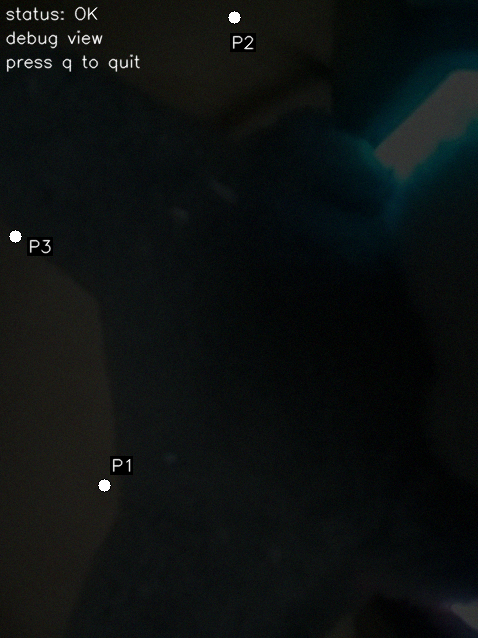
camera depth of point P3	70 mm.
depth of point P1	66 mm.
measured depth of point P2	82 mm.
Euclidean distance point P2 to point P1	68 mm.
